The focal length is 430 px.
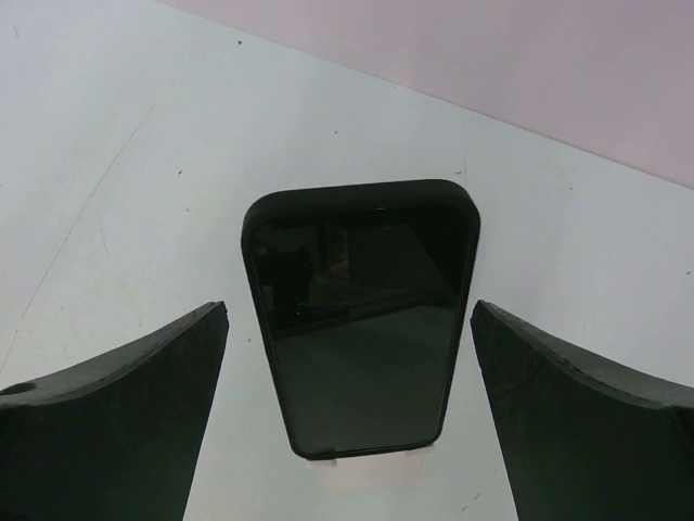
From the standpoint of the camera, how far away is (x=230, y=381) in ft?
0.905

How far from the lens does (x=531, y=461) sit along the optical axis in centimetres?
10.1

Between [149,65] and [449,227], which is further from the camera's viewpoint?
[149,65]

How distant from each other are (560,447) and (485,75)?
0.952ft

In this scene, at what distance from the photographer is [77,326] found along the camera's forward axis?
0.932 ft

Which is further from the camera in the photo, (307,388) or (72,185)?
(72,185)

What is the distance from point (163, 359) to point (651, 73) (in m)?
0.326

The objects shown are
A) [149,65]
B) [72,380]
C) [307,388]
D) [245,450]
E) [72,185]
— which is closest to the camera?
[72,380]

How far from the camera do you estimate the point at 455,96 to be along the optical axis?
1.104 feet

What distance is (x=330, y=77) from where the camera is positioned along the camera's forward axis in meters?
0.350

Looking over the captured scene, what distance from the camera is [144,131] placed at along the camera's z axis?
330mm

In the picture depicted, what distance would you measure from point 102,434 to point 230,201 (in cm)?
25.4

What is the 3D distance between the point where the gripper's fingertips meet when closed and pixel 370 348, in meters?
0.021

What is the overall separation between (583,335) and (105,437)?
297 mm

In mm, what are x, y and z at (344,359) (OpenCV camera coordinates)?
(-3, 37, 165)

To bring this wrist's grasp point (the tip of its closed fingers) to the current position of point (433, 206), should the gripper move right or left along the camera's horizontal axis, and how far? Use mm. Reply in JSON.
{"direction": "right", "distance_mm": 25}

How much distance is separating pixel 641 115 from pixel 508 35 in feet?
0.355

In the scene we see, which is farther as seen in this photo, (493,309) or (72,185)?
(72,185)

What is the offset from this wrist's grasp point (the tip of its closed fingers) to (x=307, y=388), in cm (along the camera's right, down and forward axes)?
(-1.7, 3.5, 2.7)

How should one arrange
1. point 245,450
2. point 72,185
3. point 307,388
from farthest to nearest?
point 72,185, point 245,450, point 307,388

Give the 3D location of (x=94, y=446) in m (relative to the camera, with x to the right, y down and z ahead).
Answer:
(-0.046, 0.032, 0.074)

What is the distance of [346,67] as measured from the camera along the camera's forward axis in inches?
13.91

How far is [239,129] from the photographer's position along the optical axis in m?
0.332

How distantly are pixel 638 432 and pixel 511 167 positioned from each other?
296 mm

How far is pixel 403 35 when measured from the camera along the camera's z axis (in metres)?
0.306

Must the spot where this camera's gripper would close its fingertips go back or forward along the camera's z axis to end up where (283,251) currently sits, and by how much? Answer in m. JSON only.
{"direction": "back", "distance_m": 0.020}

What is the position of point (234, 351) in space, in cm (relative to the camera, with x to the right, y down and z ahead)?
(-7.8, 5.8, 28.2)
